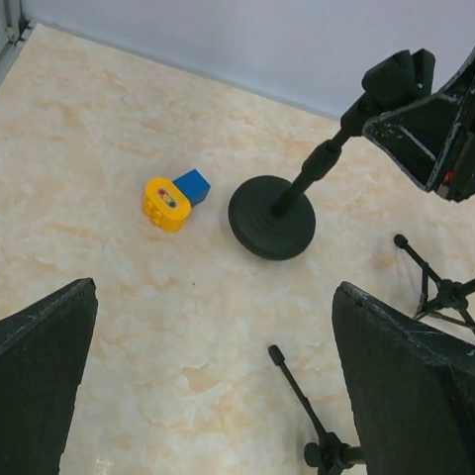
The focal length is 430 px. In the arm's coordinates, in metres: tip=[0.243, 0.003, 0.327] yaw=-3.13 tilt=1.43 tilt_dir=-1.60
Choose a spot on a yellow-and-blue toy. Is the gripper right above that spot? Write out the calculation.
Yellow-and-blue toy: pixel (172, 197)
Where the gripper would land: (121, 425)
Error right in the picture: about 0.030 m
Error up in the picture: about 0.249 m
Picture right, in the arm's axes = (cos(yaw), sin(yaw)) = (cos(-3.13), sin(-3.13)) = (-1.000, -0.012)
Picture up, in the arm's axes = (-sin(yaw), cos(yaw)) = (0.012, -1.000)
Move = error right * picture right + error up * picture up = 0.030 * (-1.000, -0.012) + 0.249 * (0.012, -1.000) = (-0.027, -0.249) m
Target = tip + move = (0.243, 0.003) + (-0.027, -0.249) = (0.216, -0.246) m
Distance to move = sqrt((-0.027)^2 + (-0.249)^2) = 0.250 m
Lined up (within 0.02 m)? 0.250 >= 0.02, so no
